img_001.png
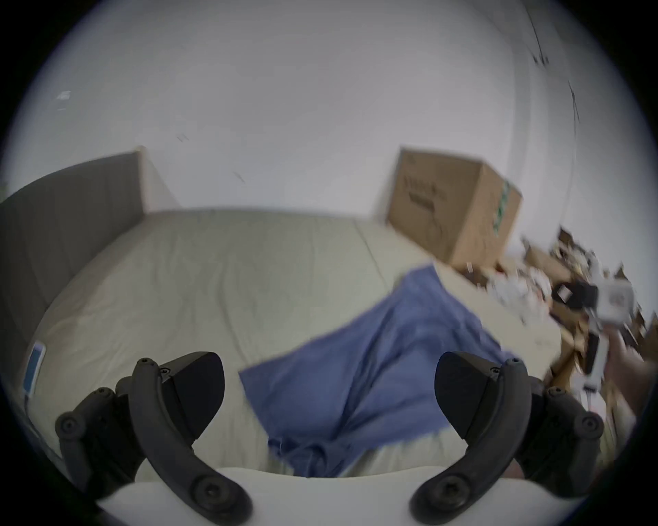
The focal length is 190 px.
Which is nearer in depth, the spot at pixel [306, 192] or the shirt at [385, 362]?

The shirt at [385, 362]

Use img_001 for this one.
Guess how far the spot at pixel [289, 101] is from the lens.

About 75.2 cm

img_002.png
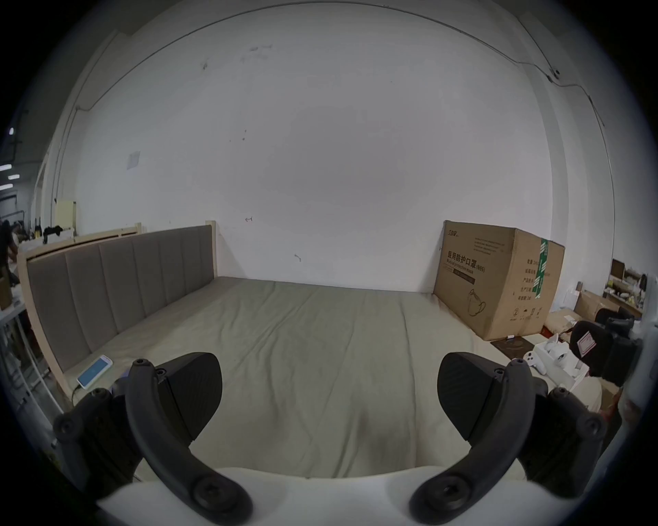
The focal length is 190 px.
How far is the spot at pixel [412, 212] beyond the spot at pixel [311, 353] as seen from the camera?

About 54.3 cm

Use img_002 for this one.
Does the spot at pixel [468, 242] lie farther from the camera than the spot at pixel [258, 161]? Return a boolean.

False

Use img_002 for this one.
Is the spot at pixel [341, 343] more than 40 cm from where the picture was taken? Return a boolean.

True

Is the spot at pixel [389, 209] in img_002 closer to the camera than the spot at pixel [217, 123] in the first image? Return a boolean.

False

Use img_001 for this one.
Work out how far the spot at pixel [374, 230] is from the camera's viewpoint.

About 101.6 cm

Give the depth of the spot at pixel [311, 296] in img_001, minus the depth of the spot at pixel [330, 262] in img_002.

-74.9 cm

